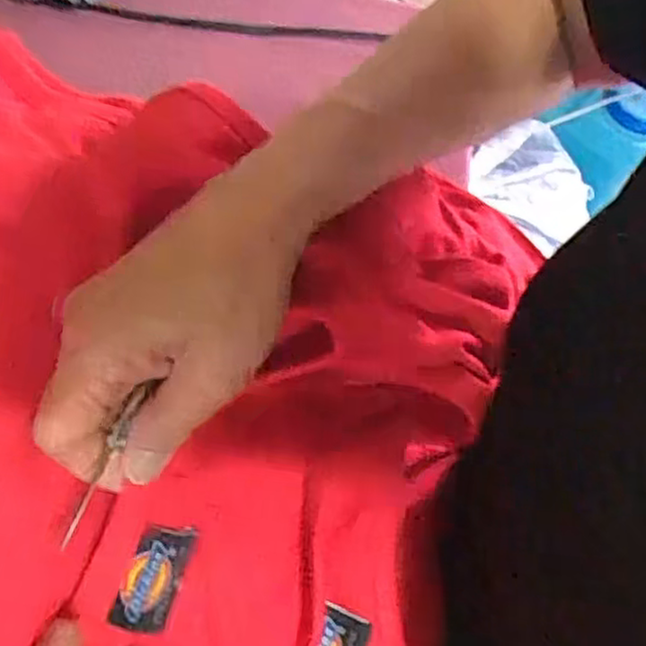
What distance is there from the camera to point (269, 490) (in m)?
0.305

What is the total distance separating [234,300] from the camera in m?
0.232

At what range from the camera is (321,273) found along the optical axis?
286mm

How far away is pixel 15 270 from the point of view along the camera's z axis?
277mm

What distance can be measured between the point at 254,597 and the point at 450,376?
12.5cm

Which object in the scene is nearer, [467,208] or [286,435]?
[286,435]

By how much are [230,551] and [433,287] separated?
14.4cm

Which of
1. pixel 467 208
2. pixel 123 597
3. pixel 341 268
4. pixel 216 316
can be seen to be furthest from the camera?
pixel 467 208

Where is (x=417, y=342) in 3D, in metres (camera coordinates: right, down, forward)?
(0.040, 0.008, 0.305)

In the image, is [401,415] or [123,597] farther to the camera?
[401,415]

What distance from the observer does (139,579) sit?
26.4 centimetres

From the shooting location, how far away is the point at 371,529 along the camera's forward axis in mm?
314

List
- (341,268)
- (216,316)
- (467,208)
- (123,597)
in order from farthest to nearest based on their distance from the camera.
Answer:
(467,208)
(341,268)
(123,597)
(216,316)

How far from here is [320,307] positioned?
0.925 ft

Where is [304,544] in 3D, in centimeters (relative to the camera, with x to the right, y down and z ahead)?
(-0.9, 9.5, 30.7)

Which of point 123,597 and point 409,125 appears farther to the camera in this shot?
point 409,125

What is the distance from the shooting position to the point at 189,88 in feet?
0.978

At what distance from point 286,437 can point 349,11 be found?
0.437 meters

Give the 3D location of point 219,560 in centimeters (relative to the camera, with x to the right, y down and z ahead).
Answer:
(-4.4, 9.9, 29.5)

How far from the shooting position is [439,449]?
31.9 centimetres

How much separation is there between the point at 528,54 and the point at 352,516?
0.224m

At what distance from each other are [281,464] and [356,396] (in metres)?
0.044

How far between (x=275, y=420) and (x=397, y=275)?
0.273 feet
